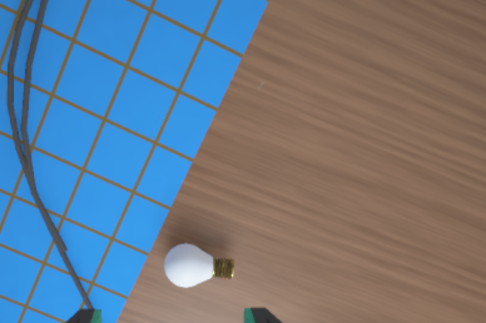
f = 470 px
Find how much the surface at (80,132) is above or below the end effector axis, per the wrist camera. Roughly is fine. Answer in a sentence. To line the gripper up with the surface at (80,132) in its own frame, it must move 2in up.
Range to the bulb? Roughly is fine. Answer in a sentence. The estimated depth of the bulb from the camera is 10in.
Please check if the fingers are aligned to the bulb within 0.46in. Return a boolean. false
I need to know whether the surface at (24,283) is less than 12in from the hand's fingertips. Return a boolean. true
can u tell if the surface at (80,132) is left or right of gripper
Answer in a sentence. To center on the surface at (80,132), the arm must translate left.
